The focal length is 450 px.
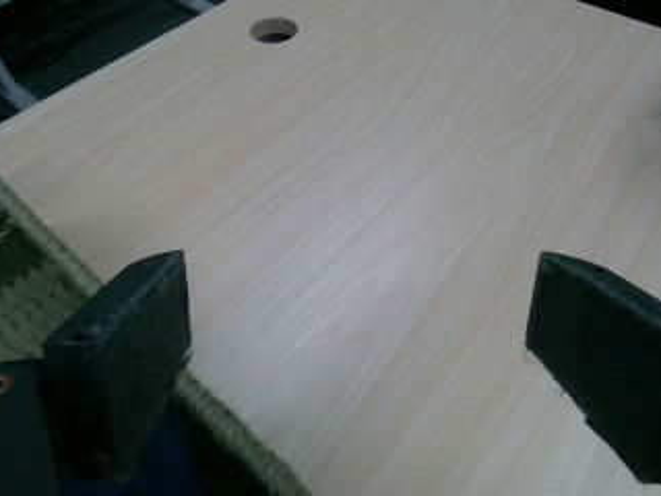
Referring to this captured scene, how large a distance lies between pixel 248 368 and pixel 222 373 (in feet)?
0.051

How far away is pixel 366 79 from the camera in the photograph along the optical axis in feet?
1.352

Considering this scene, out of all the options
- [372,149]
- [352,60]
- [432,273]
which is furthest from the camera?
[352,60]

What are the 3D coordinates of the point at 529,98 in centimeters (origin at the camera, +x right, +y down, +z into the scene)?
(17.6, -13.3, 39.8)

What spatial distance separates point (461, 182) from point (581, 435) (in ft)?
0.599

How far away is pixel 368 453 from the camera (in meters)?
0.233

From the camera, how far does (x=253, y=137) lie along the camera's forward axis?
14.45 inches

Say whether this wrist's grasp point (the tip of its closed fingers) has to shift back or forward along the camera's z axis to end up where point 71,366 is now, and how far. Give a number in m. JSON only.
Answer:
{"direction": "back", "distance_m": 0.052}

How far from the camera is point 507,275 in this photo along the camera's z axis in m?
0.295

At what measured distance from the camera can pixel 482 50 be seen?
0.440 metres

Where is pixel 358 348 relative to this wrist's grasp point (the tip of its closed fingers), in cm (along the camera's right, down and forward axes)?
(0.9, 5.3, 15.3)

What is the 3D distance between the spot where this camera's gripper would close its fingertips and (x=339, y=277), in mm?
180

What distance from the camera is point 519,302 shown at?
284 mm

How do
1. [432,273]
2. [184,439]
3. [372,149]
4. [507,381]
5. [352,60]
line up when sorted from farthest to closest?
[352,60] → [372,149] → [432,273] → [507,381] → [184,439]

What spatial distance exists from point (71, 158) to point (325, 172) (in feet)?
0.676

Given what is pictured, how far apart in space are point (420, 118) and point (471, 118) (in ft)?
0.144

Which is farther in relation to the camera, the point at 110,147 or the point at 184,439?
the point at 110,147

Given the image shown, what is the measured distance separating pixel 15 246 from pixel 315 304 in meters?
0.207

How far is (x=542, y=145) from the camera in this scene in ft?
1.196

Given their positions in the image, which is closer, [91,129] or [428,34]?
[91,129]

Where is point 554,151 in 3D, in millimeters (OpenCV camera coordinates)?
(179, -77, 361)

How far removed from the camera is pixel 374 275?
0.293m

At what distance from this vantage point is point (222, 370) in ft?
0.843

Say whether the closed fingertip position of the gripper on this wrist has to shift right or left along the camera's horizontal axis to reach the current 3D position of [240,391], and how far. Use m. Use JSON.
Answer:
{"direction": "left", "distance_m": 0.058}

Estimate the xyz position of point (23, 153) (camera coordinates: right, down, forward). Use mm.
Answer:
(-251, -77, 356)

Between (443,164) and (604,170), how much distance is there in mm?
124

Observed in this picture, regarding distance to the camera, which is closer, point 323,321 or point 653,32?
point 323,321
